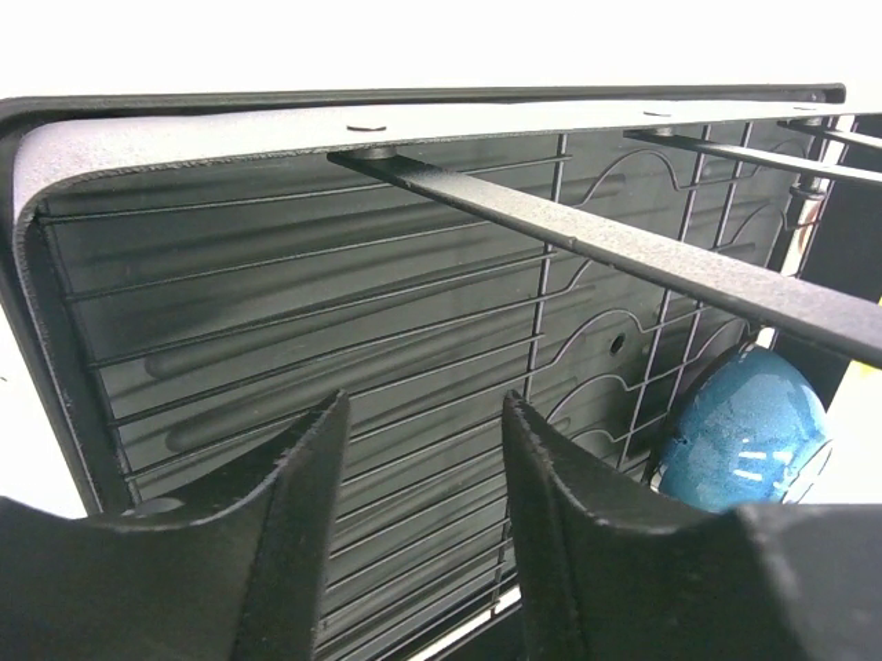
jaw tips to the blue bowl at (749, 441) forward along the gripper's pointing direction: 0.081 meters
depth at the black rack bar at (841, 322): 0.056 meters
